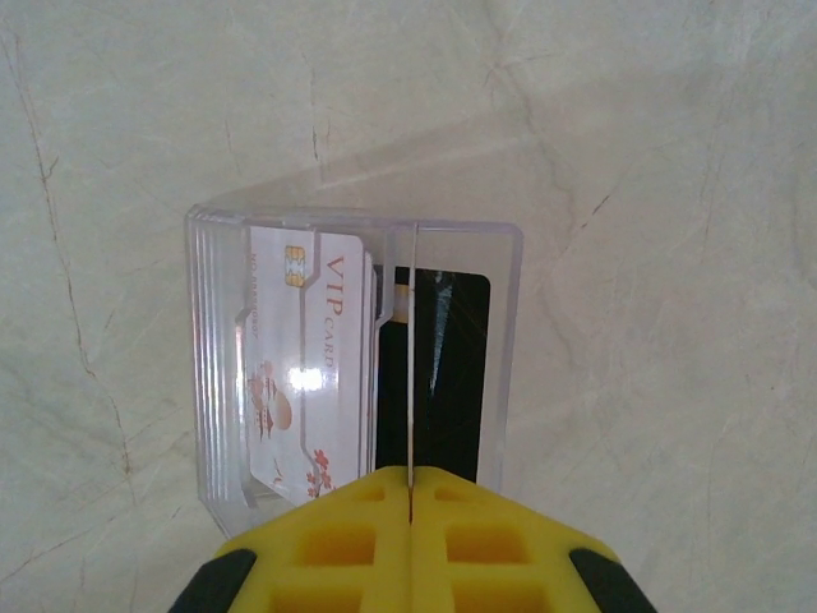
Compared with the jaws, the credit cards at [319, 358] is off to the left.
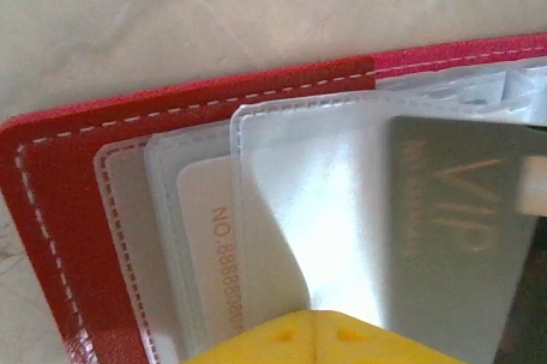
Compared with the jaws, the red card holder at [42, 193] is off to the left.
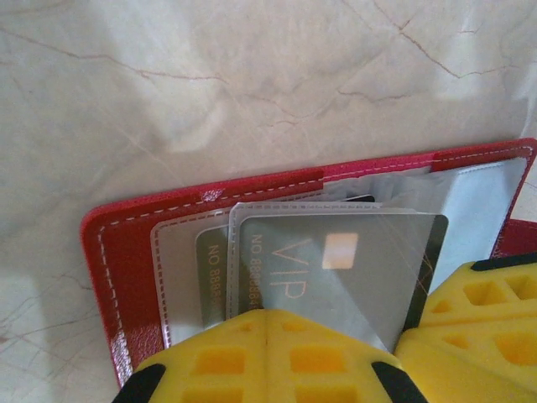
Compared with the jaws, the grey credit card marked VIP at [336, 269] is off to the right.
